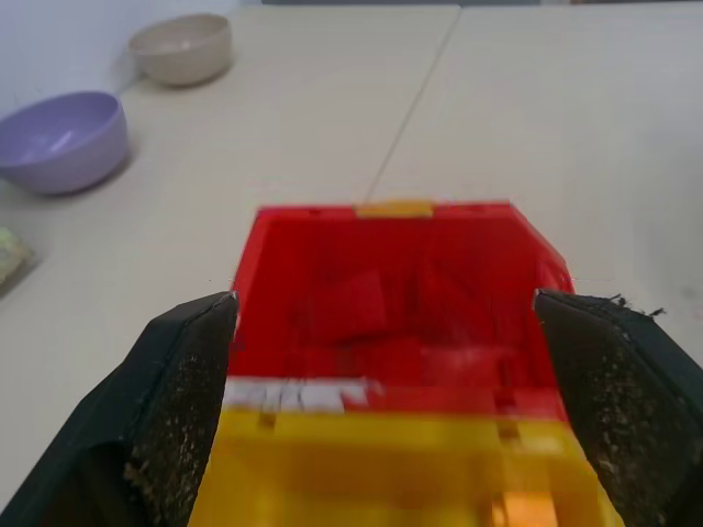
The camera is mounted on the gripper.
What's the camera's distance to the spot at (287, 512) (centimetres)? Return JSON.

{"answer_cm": 19.0}

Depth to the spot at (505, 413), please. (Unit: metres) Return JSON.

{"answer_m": 0.147}

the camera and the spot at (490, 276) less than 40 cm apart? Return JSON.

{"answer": true}

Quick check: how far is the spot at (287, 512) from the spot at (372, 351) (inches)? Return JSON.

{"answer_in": 3.6}

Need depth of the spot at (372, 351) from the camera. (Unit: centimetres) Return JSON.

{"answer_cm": 24.3}

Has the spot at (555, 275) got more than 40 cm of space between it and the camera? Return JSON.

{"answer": false}

